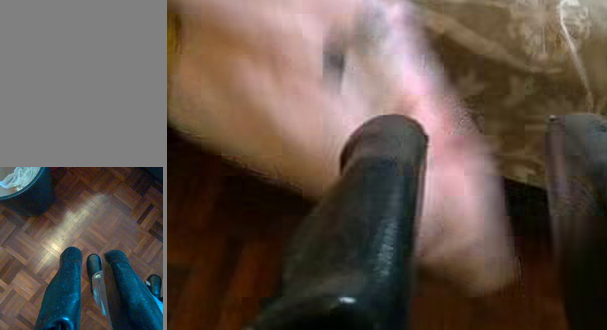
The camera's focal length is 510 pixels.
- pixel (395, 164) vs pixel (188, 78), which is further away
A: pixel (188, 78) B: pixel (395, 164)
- A
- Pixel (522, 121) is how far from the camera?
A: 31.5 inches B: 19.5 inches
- B
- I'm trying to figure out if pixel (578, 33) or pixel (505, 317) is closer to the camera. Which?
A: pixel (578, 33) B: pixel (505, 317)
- A
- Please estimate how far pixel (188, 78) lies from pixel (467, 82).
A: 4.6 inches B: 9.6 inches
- B
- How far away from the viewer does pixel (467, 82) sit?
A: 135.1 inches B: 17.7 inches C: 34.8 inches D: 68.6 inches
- B
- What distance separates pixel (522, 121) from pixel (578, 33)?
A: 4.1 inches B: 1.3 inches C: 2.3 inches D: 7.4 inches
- A
